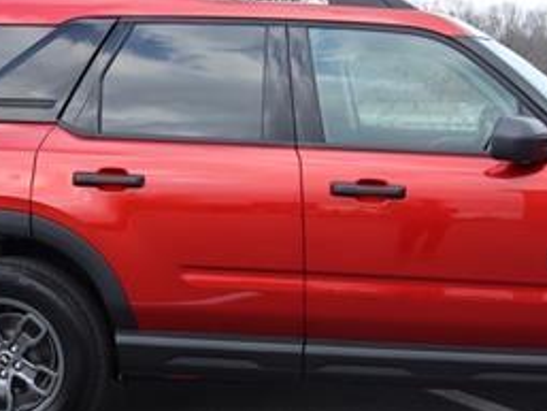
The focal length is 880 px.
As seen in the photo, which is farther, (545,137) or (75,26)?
(75,26)

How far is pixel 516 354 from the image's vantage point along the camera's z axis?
3354mm

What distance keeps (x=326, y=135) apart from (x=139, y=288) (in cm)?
97

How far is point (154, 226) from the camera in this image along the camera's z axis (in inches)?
139

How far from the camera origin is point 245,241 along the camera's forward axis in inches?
137

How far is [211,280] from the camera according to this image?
354cm

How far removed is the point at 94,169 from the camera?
11.8 ft

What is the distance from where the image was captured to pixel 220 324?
359 cm

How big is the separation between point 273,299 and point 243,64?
0.97 metres

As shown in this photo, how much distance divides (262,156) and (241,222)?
10.8 inches

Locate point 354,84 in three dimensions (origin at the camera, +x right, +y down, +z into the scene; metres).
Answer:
(0.33, -0.49, 3.59)

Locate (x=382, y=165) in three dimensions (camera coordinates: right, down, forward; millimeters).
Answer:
(423, -156, 3382)

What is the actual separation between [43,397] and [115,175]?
985mm

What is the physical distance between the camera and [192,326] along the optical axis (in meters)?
3.62

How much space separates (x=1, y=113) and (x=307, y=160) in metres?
1.31

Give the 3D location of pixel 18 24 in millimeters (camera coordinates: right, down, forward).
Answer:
(-1047, -745, 3836)

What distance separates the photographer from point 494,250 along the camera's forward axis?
10.8 feet

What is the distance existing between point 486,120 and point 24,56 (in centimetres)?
192

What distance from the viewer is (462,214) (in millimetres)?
3275

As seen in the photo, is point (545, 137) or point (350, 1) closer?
point (545, 137)
